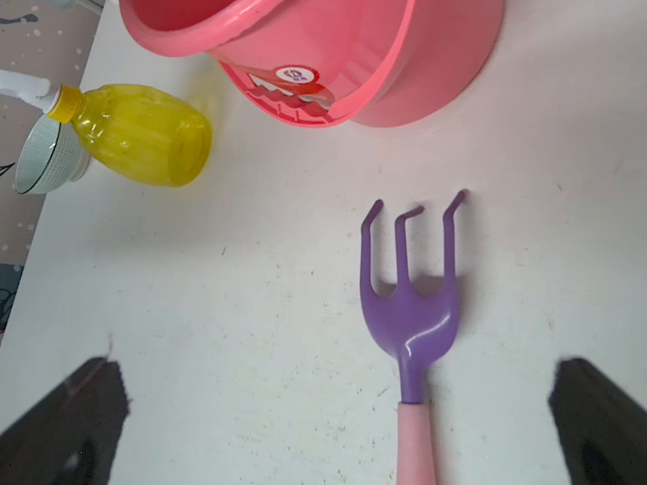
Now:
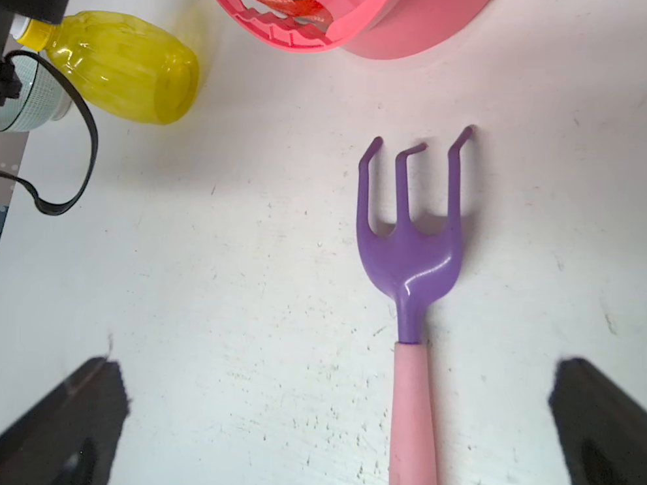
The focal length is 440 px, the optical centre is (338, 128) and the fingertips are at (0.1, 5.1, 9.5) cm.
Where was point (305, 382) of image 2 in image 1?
[312, 444]
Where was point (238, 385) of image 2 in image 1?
[248, 448]
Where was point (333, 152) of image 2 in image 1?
[337, 214]
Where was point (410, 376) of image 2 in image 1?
[414, 437]
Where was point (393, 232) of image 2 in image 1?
[394, 292]
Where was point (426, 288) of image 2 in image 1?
[426, 347]
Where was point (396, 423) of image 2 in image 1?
out of view
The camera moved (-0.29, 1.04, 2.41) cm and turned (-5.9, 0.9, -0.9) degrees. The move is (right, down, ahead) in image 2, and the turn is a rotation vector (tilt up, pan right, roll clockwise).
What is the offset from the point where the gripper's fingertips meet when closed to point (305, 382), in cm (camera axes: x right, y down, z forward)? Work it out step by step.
Match in image 1: (312, 444)
Lens distortion: small
With the camera's turn undone = (312, 444) rotated by (5.9, -0.9, 0.9) degrees = (303, 380)
Shift in x = 303 - 305 = -2 px, too small to triangulate
Estimated depth ≈ 28.5 cm
Right of the camera ≈ -2.1 cm
Down from the camera ≈ 15.4 cm
From the fingertips = (right, down, depth) - fingertips = (-2.1, 15.4, 28.5) - (0.1, 5.1, 9.5) = (-2.2, 10.3, 19.0) cm
Between the fingers? no
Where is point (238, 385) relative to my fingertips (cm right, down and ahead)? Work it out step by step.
Match in image 1: (248, 448)
Lens distortion: small
With the camera's turn undone = (248, 448) rotated by (5.9, -0.9, 0.9) degrees = (242, 383)
Shift in x = 242 - 238 = 4 px, too small to triangulate
Estimated depth ≈ 31.4 cm
Right of the camera ≈ -7.1 cm
Down from the camera ≈ 17.1 cm
From the fingertips = (right, down, depth) - fingertips = (-7.1, 17.1, 31.4) - (0.1, 5.1, 9.5) = (-7.2, 12.0, 21.9) cm
Between the fingers? no
